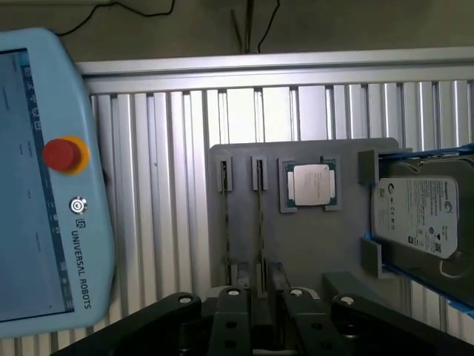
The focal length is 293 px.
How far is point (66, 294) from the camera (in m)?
0.291
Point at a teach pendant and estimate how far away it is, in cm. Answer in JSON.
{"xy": [52, 186], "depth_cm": 27.9}
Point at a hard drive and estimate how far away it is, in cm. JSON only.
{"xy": [423, 215], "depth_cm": 22.9}
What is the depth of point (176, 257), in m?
0.325
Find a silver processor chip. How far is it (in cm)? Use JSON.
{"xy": [310, 185], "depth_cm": 30.2}
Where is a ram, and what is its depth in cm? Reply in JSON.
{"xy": [261, 222], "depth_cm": 31.2}
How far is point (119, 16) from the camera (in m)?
1.159
